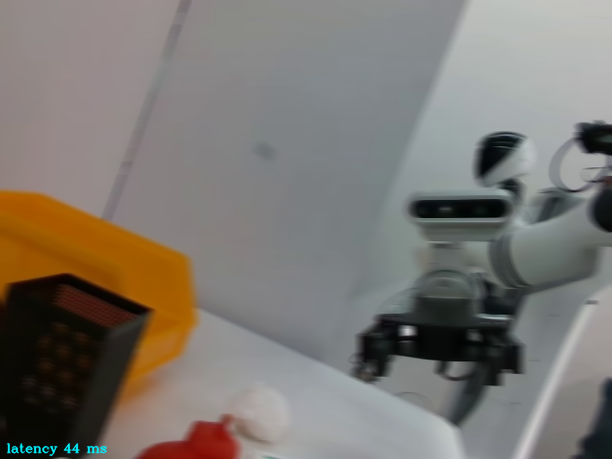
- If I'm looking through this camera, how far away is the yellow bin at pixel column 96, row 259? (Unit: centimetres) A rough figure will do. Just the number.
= 47
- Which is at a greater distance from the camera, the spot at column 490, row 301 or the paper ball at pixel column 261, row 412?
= spot at column 490, row 301
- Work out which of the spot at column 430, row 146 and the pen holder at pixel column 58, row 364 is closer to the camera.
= pen holder at pixel column 58, row 364
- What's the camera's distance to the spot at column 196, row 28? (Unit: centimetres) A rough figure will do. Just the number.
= 89
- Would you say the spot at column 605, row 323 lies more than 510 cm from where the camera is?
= no
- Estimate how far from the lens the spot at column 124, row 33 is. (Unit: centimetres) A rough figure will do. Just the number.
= 77
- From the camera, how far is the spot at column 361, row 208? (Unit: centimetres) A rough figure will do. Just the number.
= 88
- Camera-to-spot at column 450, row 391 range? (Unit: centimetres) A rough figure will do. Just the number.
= 214
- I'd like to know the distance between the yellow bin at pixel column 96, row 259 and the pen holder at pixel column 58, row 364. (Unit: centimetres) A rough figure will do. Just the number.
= 12
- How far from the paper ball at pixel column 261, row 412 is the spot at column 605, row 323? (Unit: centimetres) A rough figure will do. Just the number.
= 261
